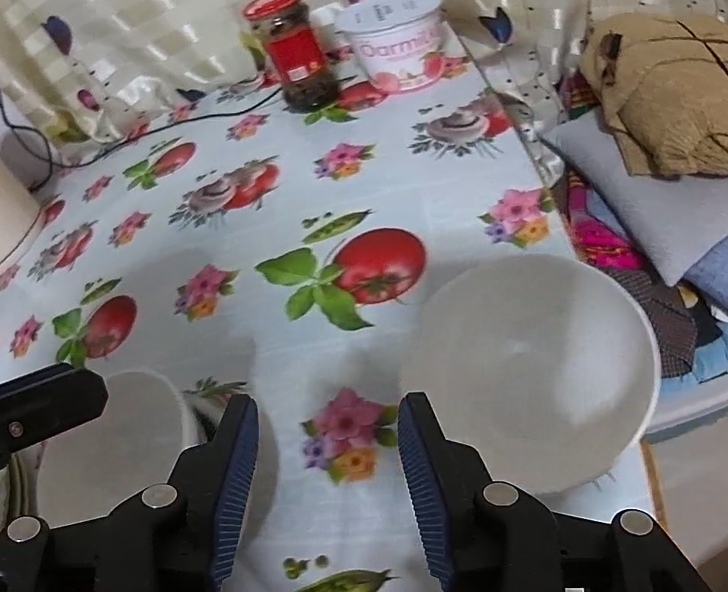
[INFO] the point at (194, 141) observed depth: 54 centimeters
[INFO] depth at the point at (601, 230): 55 centimeters
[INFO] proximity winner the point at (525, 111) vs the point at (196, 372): the point at (196, 372)
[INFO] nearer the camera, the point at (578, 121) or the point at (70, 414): the point at (70, 414)
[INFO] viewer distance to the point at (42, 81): 52 centimeters
